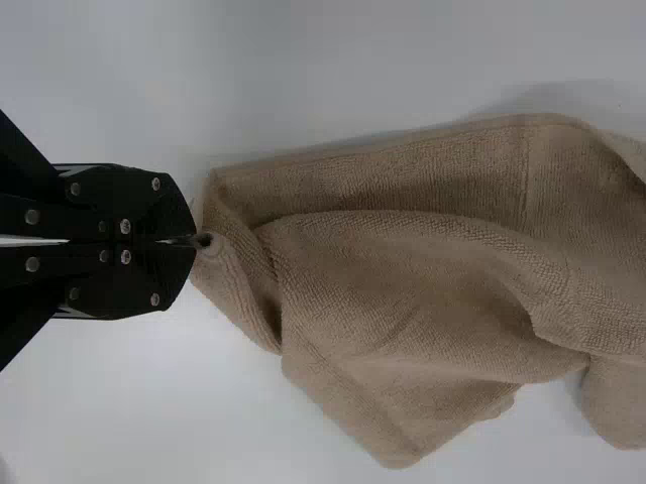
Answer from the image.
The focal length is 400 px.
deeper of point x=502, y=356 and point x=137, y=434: Point x=137, y=434.
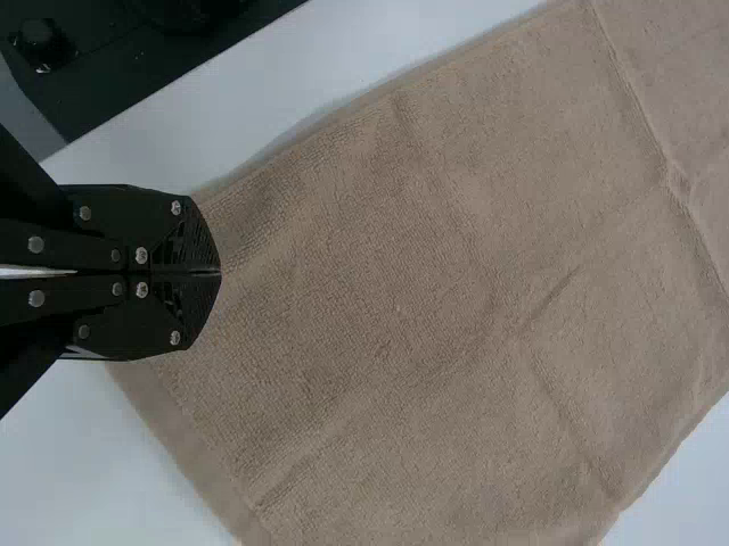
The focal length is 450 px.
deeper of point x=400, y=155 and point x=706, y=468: Point x=706, y=468.
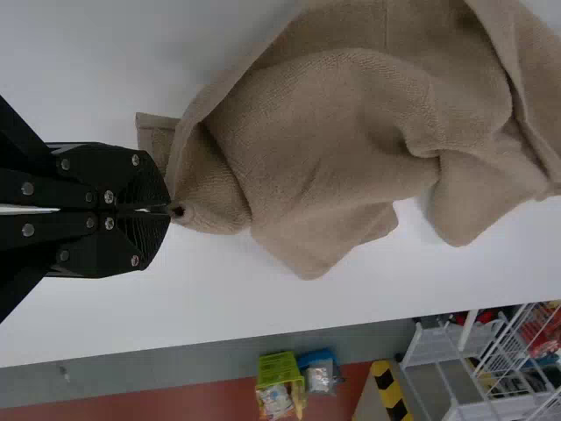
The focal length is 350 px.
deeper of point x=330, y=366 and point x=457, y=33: Point x=330, y=366.
